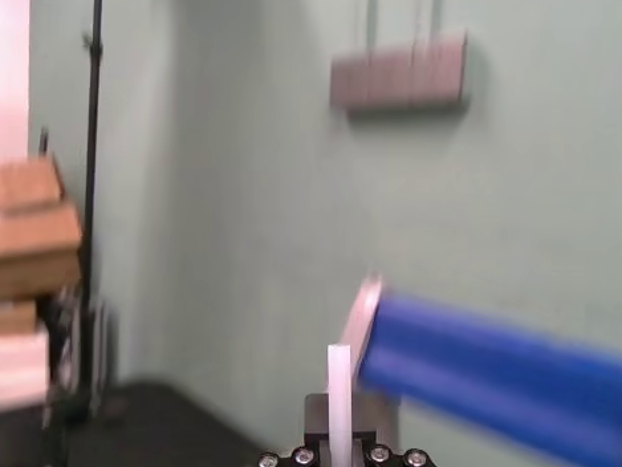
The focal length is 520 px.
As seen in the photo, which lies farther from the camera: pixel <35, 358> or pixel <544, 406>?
pixel <35, 358>
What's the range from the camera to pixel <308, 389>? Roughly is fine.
105 cm
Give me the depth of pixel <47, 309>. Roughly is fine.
174 cm
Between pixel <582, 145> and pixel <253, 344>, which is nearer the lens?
pixel <582, 145>
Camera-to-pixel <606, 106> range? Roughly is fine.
63 cm
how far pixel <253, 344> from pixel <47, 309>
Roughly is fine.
95 cm
